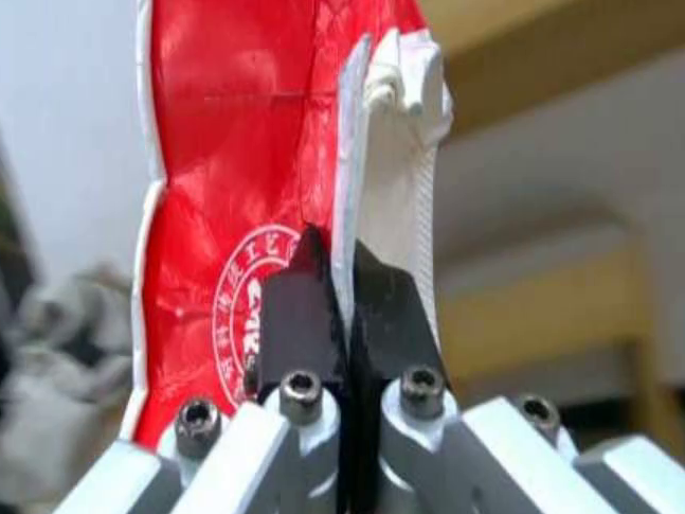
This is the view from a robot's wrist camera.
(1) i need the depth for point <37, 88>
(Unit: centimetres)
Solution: 135 cm, roughly.
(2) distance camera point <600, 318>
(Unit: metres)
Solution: 0.87 m or so.
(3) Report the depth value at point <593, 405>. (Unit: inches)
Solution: 44 in.
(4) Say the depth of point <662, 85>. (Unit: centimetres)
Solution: Roughly 100 cm from the viewpoint.
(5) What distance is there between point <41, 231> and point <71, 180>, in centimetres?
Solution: Best guess: 18 cm.
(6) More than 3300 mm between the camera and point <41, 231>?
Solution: no
